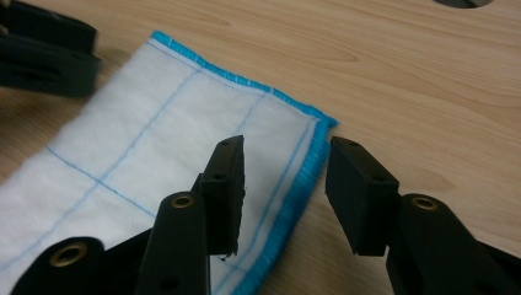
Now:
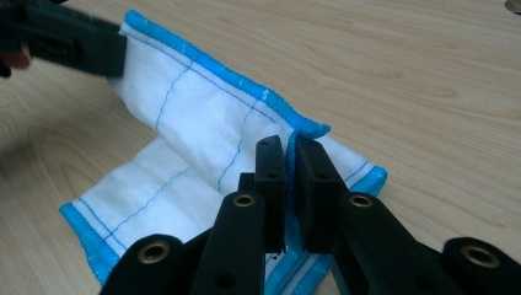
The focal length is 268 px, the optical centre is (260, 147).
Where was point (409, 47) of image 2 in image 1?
[298, 62]
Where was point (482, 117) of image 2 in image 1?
hidden
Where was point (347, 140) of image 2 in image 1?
hidden
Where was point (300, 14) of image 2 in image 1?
[162, 11]
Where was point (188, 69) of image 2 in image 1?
moved
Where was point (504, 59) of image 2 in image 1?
[416, 78]
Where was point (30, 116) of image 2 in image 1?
out of view
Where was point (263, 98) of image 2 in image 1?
moved
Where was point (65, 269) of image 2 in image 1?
out of view
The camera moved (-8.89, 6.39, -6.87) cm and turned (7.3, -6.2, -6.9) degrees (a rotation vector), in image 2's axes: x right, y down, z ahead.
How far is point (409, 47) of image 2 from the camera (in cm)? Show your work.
Same point in image 1: (298, 62)
Lens distortion: small
Without the rotation = (298, 62) rotated by (-7.3, 6.2, 6.9) degrees = (334, 104)
Disparity in x = 334 - 409 = -75 px
Pixels from centre = 334 - 260 = 74 px
Depth = (focal length × move right - pixels from centre × move ahead) / disparity = (268 × (-8.89) - 74 × (-6.87)) / (-75) = (-2382.52 - (-508.38)) / (-75) = -1874.14 / (-75) = 25.0 cm
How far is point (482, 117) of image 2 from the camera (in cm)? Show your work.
Same point in image 1: hidden, so can't triangulate
Depth by eye ≈ 18.6 cm
